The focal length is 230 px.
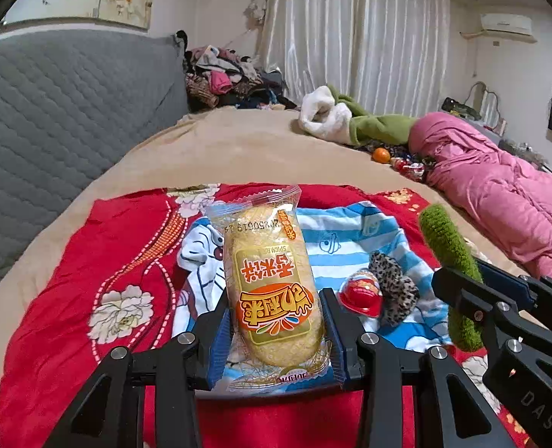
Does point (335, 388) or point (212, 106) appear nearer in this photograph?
point (335, 388)

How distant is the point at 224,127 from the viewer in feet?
3.21

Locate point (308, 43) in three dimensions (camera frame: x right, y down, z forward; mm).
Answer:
(315, -1832, 1849)

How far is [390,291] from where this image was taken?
0.26m

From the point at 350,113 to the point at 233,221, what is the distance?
970mm

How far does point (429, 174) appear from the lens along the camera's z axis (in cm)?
62.5

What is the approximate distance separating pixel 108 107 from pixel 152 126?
330mm

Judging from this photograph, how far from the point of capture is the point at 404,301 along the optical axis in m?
0.23

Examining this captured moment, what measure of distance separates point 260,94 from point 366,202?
5.343 ft

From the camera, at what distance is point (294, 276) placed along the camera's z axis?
0.334ft

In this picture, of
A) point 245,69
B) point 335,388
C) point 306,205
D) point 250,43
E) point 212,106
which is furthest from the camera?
point 250,43

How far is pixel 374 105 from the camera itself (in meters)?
2.26

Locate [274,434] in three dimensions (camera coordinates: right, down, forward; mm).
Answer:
(-3, 195, 153)

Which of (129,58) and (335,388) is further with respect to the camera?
(129,58)

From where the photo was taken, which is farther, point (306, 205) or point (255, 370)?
point (306, 205)

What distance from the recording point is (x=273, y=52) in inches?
76.71

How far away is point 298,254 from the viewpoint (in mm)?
109

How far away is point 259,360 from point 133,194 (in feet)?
1.65

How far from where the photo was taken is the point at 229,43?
6.146ft

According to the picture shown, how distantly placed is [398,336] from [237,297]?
0.25 meters

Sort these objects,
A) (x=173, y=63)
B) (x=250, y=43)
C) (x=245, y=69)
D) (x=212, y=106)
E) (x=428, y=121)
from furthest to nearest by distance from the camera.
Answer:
(x=250, y=43) > (x=245, y=69) > (x=212, y=106) > (x=173, y=63) > (x=428, y=121)

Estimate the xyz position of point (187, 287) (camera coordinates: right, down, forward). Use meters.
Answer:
(-0.096, 0.068, 0.233)

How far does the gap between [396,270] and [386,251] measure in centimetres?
8.5
